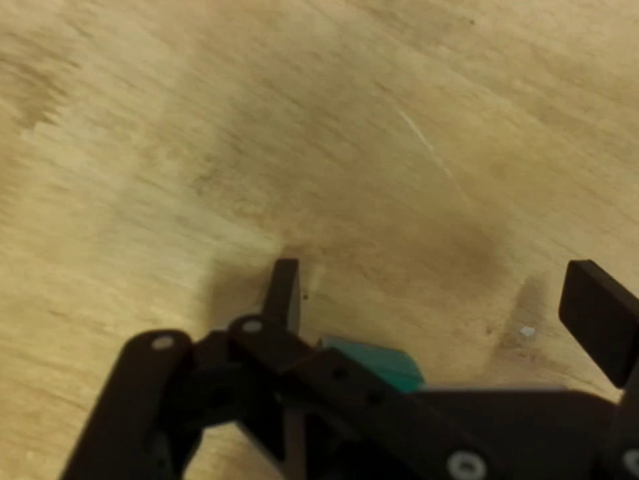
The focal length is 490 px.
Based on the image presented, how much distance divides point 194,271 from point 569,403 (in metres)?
0.119

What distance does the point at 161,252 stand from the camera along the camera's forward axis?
164 mm

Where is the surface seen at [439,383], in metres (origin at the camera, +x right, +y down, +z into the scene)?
(0.044, 0.052, 0.177)

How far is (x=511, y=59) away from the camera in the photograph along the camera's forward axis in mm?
162

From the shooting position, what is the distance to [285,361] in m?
0.099

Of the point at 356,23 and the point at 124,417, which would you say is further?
the point at 356,23

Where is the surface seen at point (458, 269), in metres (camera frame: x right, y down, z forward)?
(0.050, 0.011, 0.171)

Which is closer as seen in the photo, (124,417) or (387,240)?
(124,417)

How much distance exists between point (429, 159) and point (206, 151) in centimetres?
7.4

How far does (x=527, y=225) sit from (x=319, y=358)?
10.9cm

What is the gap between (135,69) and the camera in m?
0.156

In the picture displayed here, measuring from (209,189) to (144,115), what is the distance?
30 millimetres

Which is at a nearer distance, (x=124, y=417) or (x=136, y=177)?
(x=124, y=417)

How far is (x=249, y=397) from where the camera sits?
4.58 inches

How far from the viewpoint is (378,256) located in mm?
169

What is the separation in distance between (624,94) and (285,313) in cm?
13.9

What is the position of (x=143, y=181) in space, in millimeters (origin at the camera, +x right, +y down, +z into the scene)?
(-57, -19, 161)

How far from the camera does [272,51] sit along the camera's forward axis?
0.158 meters

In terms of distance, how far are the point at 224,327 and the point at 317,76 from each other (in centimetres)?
9.0

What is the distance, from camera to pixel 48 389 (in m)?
0.171

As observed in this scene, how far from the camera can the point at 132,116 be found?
0.158 m
